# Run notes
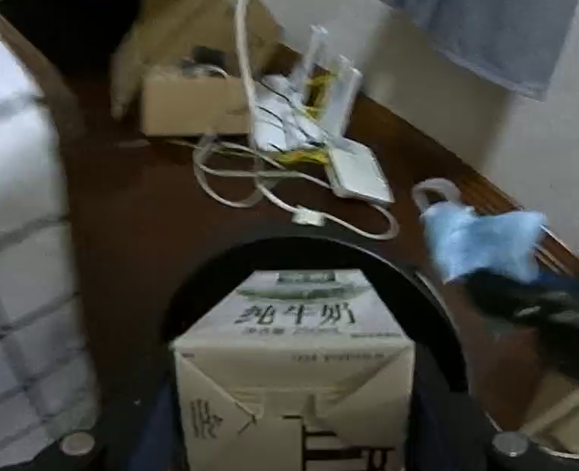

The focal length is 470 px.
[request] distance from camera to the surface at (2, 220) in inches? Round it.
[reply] 4
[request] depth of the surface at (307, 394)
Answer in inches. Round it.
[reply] 4
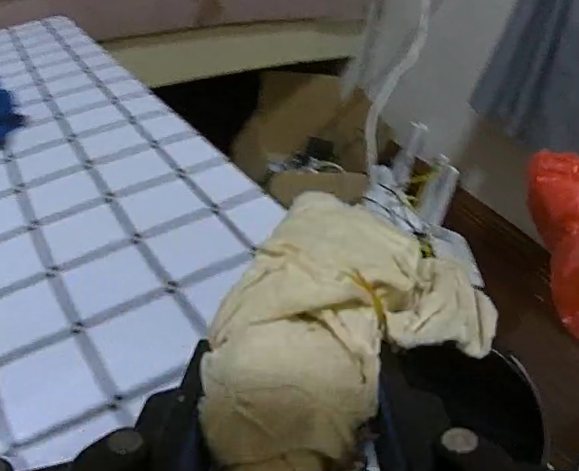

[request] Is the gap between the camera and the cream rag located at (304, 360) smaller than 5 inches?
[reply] yes
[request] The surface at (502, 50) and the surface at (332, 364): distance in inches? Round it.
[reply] 29
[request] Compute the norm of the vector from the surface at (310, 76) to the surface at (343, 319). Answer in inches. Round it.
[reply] 40
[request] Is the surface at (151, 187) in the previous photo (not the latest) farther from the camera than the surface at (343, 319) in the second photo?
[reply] yes
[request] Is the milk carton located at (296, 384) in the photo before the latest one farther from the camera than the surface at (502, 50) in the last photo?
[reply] no
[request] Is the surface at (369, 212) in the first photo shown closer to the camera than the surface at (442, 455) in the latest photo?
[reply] no
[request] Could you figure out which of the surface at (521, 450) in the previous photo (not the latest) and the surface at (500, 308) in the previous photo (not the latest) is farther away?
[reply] surface at (500, 308) in the previous photo (not the latest)
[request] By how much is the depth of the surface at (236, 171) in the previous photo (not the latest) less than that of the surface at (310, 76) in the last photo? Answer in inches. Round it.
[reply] 10
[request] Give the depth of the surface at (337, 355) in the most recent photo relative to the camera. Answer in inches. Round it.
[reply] 4
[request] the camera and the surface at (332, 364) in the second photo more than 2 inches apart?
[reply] yes
